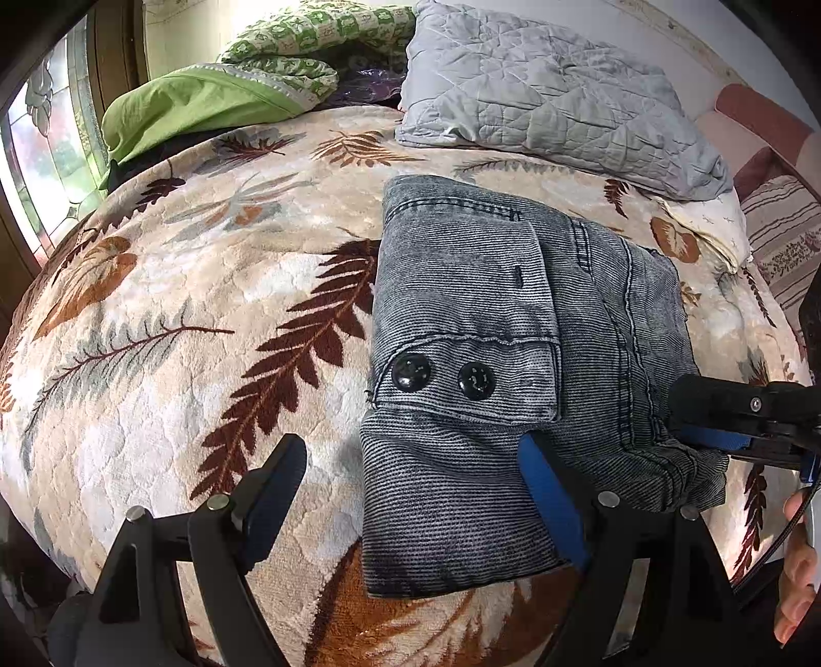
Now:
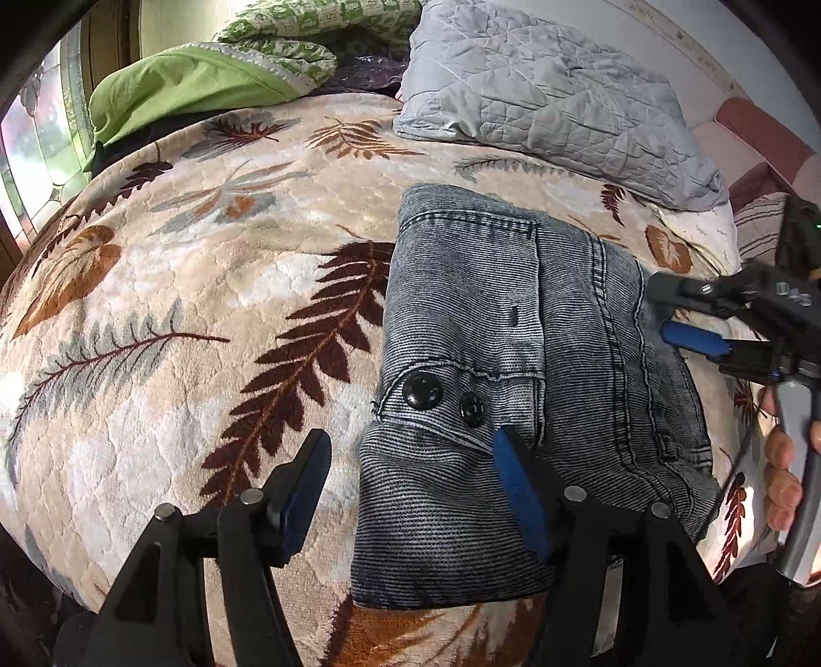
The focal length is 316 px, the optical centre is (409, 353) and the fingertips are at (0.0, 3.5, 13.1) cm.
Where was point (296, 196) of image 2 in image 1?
[300, 203]
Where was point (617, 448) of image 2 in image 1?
[619, 427]
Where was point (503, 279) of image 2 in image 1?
[490, 261]
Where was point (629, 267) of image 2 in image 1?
[616, 250]
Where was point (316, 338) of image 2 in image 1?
[314, 327]
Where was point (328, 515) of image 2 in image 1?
[317, 491]
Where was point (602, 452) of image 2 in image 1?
[607, 430]
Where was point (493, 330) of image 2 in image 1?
[485, 309]
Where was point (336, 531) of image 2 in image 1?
[324, 507]
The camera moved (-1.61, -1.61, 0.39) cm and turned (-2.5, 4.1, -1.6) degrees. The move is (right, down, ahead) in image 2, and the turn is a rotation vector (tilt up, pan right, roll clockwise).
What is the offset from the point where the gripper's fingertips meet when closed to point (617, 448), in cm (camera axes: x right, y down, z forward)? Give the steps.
In image 1: (619, 427)
Lens distortion: too large to triangulate
Depth by eye ≈ 11.8 cm
Right of the camera ≈ 9.6 cm
Down from the camera ≈ 4.4 cm
Offset = (right, down, depth) − fingertips = (9.6, 4.4, 11.8) − (0.0, 3.5, 13.1) = (9.6, 0.9, -1.3) cm
Would closing now pinch that exact spot? no
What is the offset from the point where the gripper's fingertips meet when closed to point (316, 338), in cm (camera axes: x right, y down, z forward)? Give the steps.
In image 1: (314, 327)
Lens distortion: small
Corrected for the turn = (314, 327) rotated by (2.5, -4.1, 1.6) degrees = (289, 309)
Disparity in y = 309 − 338 = -29 px
Pixels from centre = 309 − 353 = -44 px
Depth = (focal length × move down − pixels from centre × move ahead) ÷ disparity = (316 × (-1.61) − (-44) × 0.39) ÷ (-29) = (-508.76 − (-17.16)) ÷ (-29) = -491.6 ÷ (-29) = 17.0 cm
Right of the camera = (x − centre x) × depth ÷ focal length = (316 − 409) × 17.0 ÷ 316 = -5.0 cm
Down from the camera = (y − centre y) × depth ÷ focal length = (338 − 353) × 17.0 ÷ 316 = -0.8 cm
Offset = (right, down, depth) − fingertips = (-5.0, -0.8, 17.0) − (0.0, 3.5, 13.1) = (-5.0, -4.3, 3.9) cm
Would closing now pinch that exact spot? no
